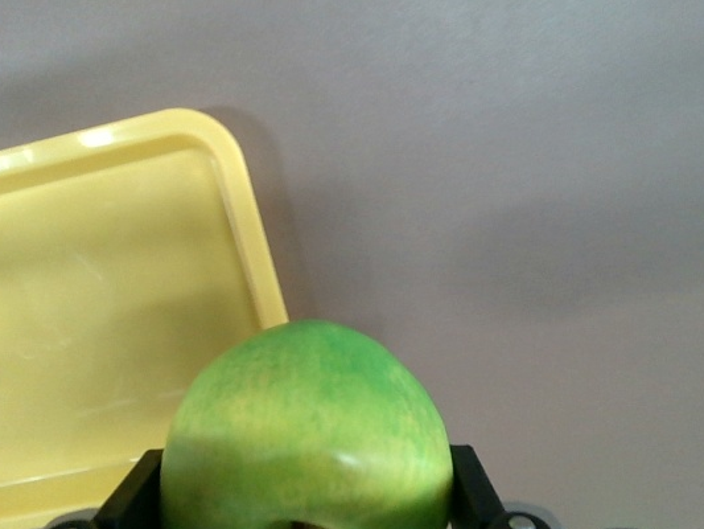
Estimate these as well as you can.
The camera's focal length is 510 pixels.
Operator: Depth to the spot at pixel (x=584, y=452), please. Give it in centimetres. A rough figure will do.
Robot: 39 cm.
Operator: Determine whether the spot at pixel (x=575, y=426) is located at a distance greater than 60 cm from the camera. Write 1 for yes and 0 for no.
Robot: 0
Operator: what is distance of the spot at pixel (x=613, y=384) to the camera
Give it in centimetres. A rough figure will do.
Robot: 37 cm.
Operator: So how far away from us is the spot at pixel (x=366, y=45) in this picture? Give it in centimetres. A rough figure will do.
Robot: 30 cm.
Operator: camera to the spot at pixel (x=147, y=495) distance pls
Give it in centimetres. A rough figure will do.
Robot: 13 cm.
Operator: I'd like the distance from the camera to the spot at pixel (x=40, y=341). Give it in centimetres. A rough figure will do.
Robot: 35 cm.
